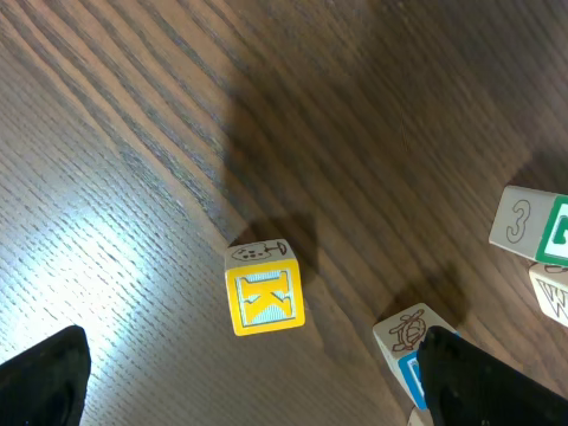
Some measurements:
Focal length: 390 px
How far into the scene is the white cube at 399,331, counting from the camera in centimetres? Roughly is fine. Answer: The white cube at 399,331 sits 18 cm from the camera.
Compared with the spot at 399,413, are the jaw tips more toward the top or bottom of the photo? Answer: The jaw tips are closer to the top edge than the spot at 399,413.
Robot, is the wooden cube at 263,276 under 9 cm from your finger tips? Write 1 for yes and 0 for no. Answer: 1
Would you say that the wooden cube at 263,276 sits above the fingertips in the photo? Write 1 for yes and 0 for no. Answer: 1.
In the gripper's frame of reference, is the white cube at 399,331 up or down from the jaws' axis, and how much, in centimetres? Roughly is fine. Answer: The up/down offset of the white cube at 399,331 from the tool axis, in gripper coordinates, is 6 cm down.
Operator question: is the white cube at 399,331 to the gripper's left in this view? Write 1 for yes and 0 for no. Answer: 0
